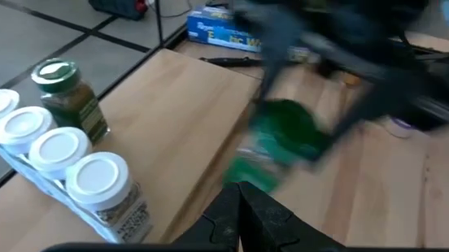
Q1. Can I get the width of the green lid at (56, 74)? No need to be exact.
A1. 0.04 m

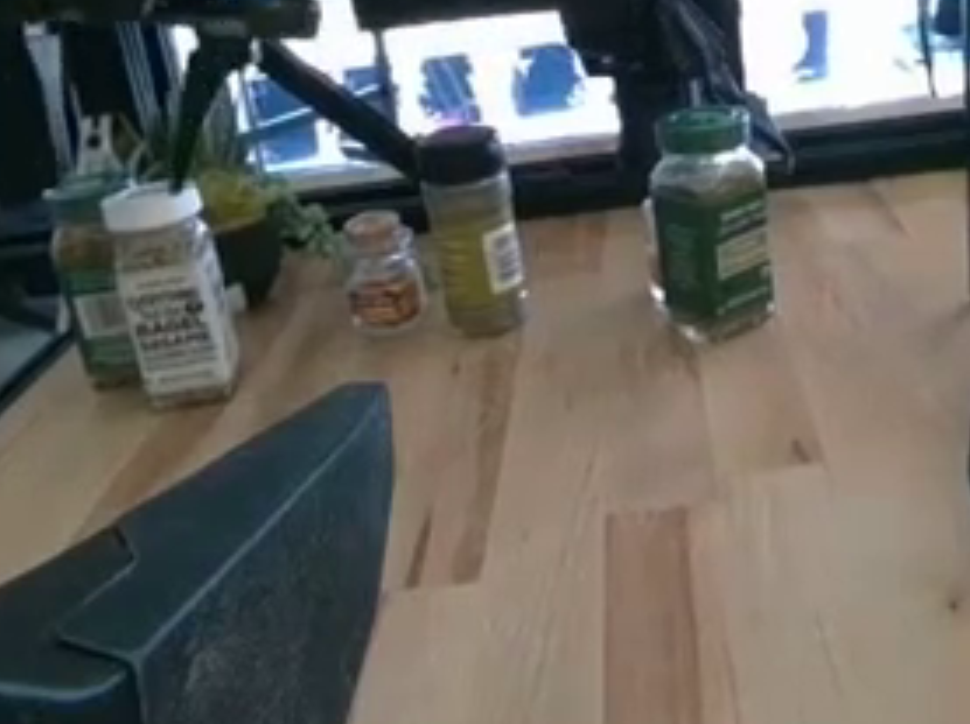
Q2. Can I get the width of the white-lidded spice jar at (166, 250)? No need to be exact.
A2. 0.05 m

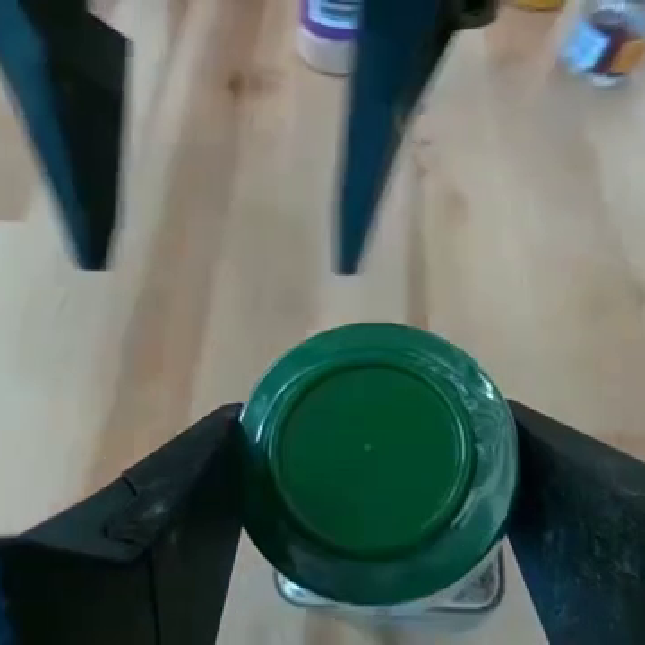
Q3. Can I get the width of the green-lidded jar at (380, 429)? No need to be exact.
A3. 0.04 m

